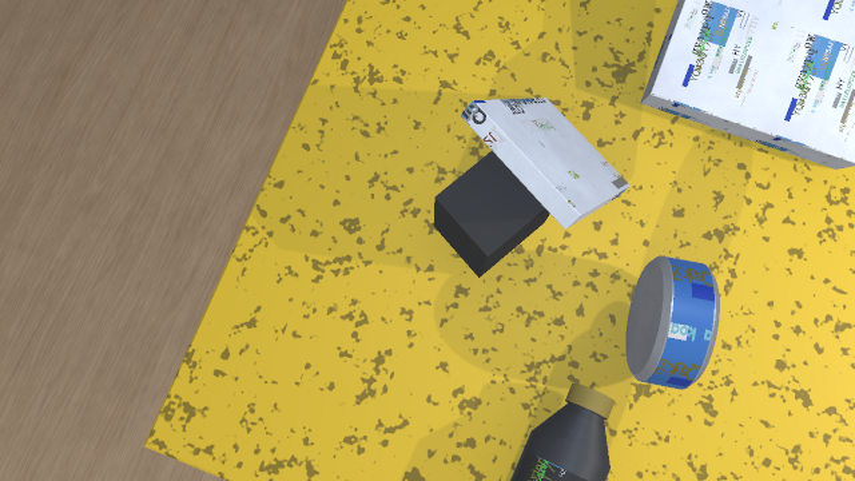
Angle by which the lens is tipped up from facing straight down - 13°
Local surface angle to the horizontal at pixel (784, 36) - 15°
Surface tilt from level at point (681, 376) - 60°
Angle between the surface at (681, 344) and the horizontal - 27°
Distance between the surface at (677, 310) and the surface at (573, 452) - 10.8 cm
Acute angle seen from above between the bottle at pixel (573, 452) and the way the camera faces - 25°
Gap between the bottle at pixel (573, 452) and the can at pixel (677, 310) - 2.1 cm
